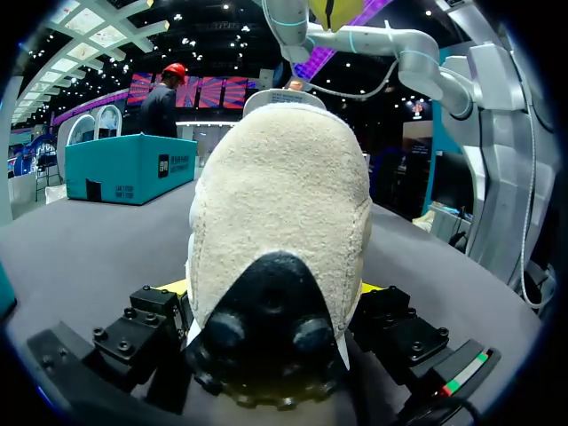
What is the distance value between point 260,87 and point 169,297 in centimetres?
672.0

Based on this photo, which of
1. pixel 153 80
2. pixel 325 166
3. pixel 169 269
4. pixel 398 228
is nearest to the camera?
pixel 325 166

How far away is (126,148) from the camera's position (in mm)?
259

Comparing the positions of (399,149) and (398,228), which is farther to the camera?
(399,149)

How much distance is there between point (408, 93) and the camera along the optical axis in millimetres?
3350

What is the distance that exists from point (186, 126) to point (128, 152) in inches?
251.80

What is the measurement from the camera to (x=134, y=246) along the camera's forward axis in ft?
0.556

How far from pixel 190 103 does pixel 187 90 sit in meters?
0.512

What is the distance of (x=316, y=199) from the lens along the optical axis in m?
0.056

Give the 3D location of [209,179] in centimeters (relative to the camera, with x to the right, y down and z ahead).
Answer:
(-2.3, -1.1, 6.0)

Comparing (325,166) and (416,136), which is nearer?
(325,166)

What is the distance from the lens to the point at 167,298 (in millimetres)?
62

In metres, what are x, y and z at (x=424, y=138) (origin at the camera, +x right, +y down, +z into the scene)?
(3.515, -1.783, 3.208)

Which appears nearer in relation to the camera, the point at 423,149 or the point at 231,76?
the point at 423,149

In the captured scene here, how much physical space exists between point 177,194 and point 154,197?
0.063 m

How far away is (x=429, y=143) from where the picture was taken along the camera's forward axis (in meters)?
3.089

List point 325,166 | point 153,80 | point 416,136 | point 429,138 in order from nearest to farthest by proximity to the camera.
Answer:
point 325,166
point 429,138
point 416,136
point 153,80

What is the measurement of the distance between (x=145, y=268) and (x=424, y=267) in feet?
1.069

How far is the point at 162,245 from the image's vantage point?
0.185 metres

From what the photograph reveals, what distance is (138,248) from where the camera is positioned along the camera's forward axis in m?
0.167

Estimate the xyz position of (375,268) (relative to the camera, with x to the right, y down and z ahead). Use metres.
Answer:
(0.112, 0.064, 0.188)

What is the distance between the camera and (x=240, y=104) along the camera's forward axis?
17.415 feet

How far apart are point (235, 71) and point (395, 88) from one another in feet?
16.156
